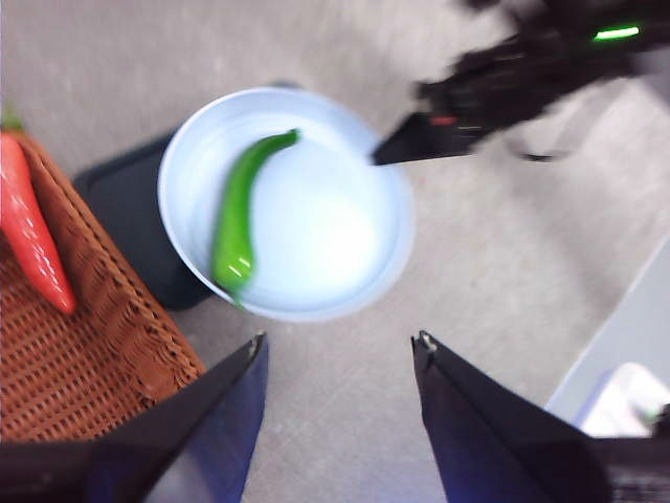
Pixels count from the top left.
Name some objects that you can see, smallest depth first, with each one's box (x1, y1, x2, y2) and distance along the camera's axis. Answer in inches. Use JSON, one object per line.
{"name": "green chili pepper", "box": [211, 129, 299, 302], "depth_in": 13.6}
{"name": "brown wicker basket", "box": [0, 133, 203, 441], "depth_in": 13.9}
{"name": "red chili pepper", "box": [0, 134, 76, 314], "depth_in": 13.9}
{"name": "black tray", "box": [74, 132, 211, 309], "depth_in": 17.0}
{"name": "white bowl", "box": [158, 88, 414, 322], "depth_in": 17.5}

